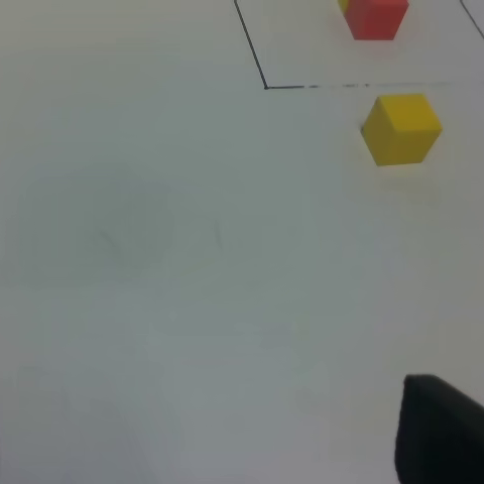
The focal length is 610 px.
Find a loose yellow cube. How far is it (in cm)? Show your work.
Pixel: (400, 128)
Opposite edges: (361, 131), (440, 127)
Apparent size = √((440 − 361)² + (131 − 127)²) = 79 px
Real size ≈ 6.2 cm
Distance = focal length × real size ÷ apparent size = 610 × 6.2 ÷ 79 = 47.9 cm
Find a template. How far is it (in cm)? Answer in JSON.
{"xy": [312, 48], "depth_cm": 56.7}
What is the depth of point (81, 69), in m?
0.526
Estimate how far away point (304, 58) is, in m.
0.558
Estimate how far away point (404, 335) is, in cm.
40.3
